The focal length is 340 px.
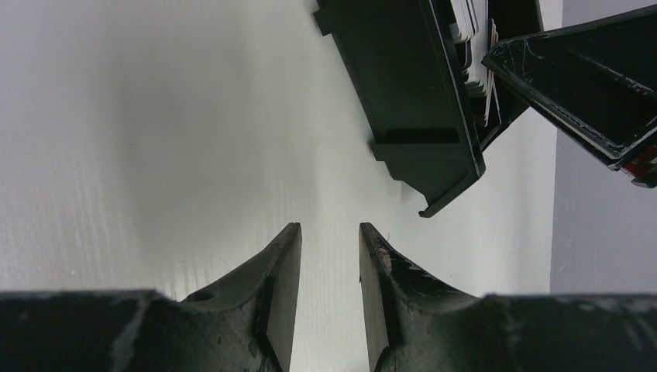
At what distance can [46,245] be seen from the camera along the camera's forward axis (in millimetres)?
129

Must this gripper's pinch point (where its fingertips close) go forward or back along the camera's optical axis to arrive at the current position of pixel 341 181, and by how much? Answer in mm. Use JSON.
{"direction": "forward", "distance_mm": 73}

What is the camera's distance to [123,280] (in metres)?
0.15

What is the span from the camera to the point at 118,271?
0.14 m

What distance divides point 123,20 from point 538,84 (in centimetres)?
18.9

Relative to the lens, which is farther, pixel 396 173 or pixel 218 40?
pixel 396 173

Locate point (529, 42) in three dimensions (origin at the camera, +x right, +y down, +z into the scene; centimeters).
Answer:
(9.7, -7.2, 16.5)

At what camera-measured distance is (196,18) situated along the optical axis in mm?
156

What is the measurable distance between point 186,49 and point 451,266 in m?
0.28

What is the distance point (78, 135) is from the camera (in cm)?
13.2

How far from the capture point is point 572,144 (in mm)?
507

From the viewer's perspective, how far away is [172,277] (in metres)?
0.16

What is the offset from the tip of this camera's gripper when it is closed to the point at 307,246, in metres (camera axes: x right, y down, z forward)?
(-0.015, 0.019, 0.060)

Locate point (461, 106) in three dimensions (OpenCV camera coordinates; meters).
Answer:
(0.065, -0.041, 0.170)

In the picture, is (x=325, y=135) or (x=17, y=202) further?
(x=325, y=135)

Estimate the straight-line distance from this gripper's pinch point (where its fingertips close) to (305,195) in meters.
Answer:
0.06

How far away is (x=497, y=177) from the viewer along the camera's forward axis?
36.5 cm

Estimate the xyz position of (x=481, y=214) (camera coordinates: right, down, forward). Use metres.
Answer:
(0.155, 0.029, 0.350)

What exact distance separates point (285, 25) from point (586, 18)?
51.8cm

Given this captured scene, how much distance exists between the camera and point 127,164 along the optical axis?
0.471ft

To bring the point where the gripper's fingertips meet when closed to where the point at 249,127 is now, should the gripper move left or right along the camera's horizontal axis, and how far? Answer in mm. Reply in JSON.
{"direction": "left", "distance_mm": 43}

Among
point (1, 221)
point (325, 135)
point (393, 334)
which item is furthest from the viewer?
point (325, 135)

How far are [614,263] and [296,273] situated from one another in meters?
0.58

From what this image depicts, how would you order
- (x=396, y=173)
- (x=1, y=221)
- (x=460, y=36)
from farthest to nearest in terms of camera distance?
(x=396, y=173) > (x=460, y=36) > (x=1, y=221)

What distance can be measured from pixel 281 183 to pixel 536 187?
38.8 cm

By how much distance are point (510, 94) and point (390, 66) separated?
118mm
